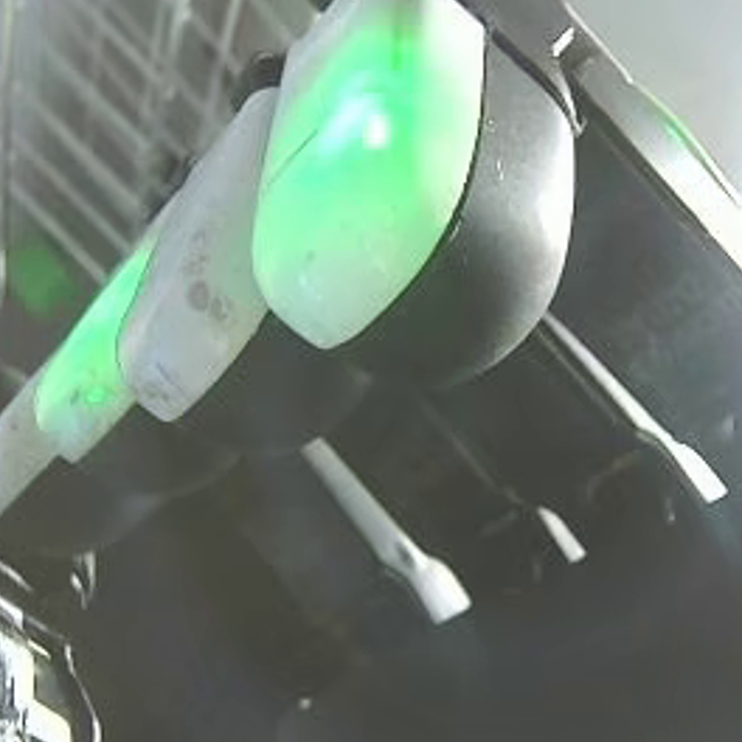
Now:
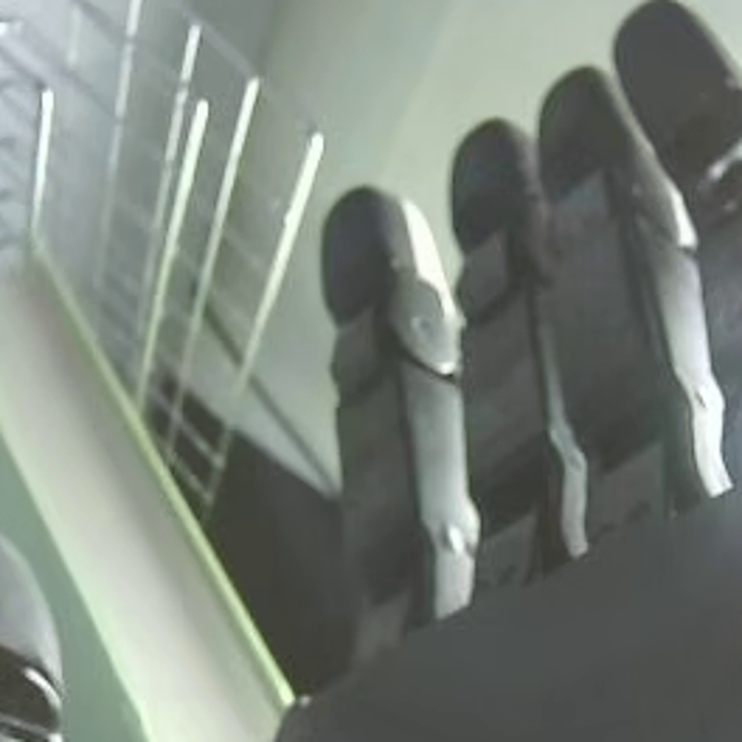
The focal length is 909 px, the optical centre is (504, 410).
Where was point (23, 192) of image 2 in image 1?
out of view
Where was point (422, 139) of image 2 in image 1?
out of view
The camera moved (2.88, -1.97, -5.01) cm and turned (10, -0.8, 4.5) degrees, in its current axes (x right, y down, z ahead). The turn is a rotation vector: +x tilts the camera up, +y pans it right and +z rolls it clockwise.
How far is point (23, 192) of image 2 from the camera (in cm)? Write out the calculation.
Match in image 1: out of view, so can't triangulate
Depth by eye: about 38.1 cm
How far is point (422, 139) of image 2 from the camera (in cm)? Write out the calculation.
Match in image 1: out of view, so can't triangulate
Depth by eye: about 46.4 cm
